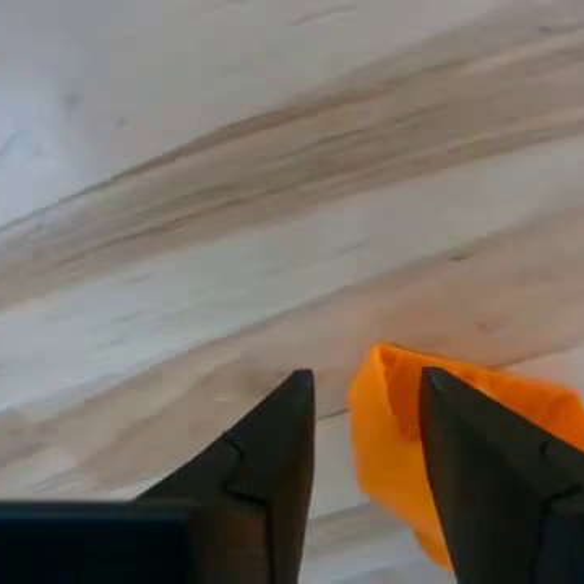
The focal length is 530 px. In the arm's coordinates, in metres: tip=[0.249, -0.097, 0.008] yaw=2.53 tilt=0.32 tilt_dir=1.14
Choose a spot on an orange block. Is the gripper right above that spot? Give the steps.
Orange block: pixel (393, 461)
Where the gripper would land: (358, 318)
Error right in the image ≈ 0.006 m
Error up in the image ≈ -0.022 m
Image right, in the arm's axes = (cos(yaw), sin(yaw)) = (cos(2.53), sin(2.53)) = (-0.819, 0.574)
Image up, in the arm's axes = (-sin(yaw), cos(yaw)) = (-0.574, -0.819)
Move = error right × image right + error up × image up = 0.006 × (-0.819, 0.574) + (-0.022) × (-0.574, -0.819) = (0.008, 0.021) m
New position = tip + move = (0.249, -0.097) + (0.008, 0.021) = (0.257, -0.076) m
Distance to move = √(0.008² + 0.021²) = 0.022 m
Lined up (within 0.02 m)? 0.022 ≥ 0.02, so no
